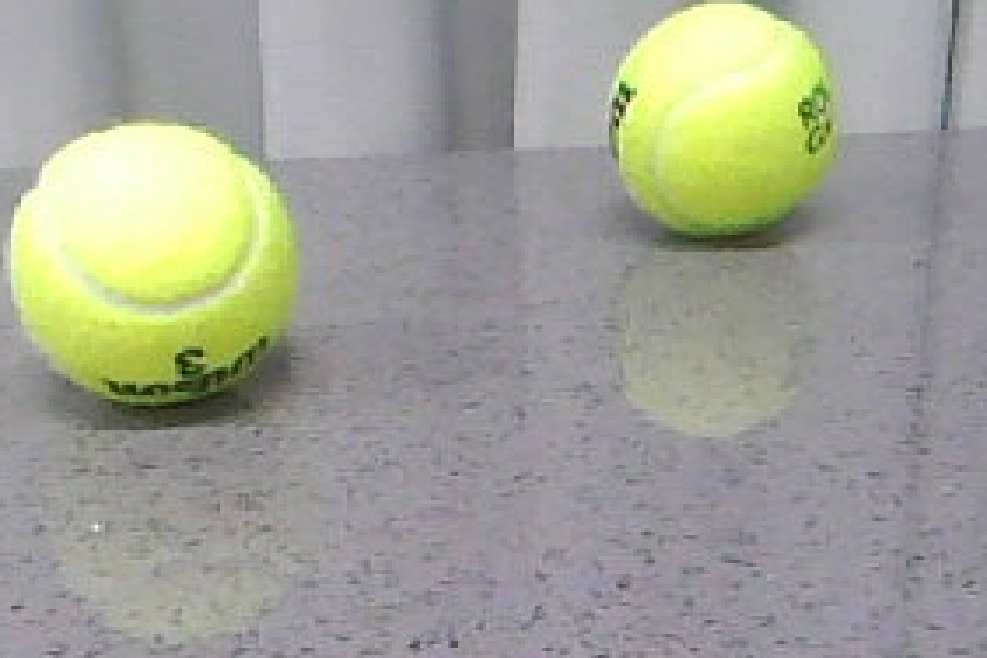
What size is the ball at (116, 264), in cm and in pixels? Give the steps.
Physical size ≈ 7.0 cm
Edges: (8, 264), (295, 264)
Apparent size = 295 - 8 = 287 px
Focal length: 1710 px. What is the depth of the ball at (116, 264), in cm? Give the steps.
Depth = focal length × physical size / apparent size = 1710 × 7.0 / 287 = 41.7 cm
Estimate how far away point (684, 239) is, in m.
0.545
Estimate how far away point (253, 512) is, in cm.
37.8
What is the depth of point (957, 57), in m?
0.647
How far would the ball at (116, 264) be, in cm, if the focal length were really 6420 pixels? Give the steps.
Depth = focal length × physical size / apparent size = 6420 × 7.0 / 287 = 156.6 cm
